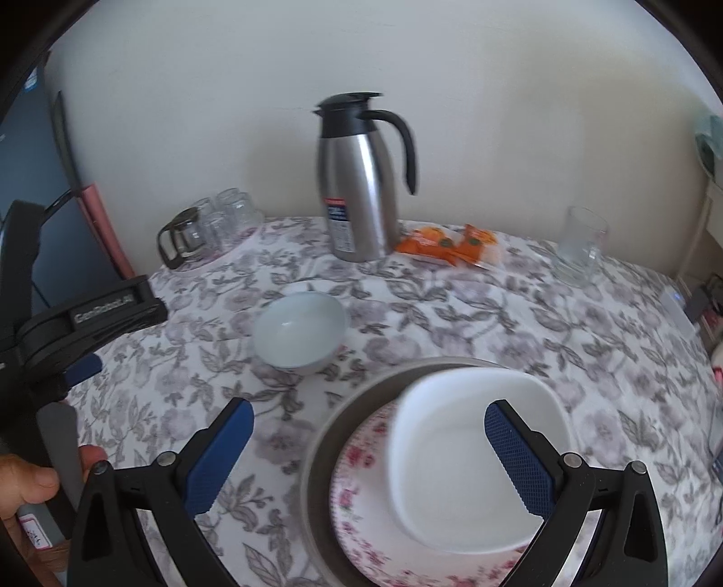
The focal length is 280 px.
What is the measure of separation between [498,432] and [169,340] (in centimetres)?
48.6

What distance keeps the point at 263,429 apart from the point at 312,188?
0.52m

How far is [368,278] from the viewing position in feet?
1.37

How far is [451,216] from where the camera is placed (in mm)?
527

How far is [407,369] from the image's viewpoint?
24.1 cm

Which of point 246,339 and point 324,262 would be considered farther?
point 324,262

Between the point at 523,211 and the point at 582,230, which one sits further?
the point at 523,211

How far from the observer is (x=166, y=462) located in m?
0.06

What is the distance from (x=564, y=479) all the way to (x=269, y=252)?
0.56 m

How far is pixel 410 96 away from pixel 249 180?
0.44 meters

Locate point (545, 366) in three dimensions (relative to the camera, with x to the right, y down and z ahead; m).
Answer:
(0.215, 0.058, 0.281)

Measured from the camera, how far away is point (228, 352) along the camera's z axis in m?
0.35

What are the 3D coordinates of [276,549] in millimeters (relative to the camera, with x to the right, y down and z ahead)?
(-85, 217, 182)

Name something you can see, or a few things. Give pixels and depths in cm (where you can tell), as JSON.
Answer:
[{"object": "square bowl", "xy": [475, 456]}, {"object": "small bowl", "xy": [299, 332], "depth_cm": 33.7}]

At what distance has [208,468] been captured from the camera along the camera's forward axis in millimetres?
69

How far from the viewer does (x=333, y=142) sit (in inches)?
13.18

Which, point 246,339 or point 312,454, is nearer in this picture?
point 312,454

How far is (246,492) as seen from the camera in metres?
0.23
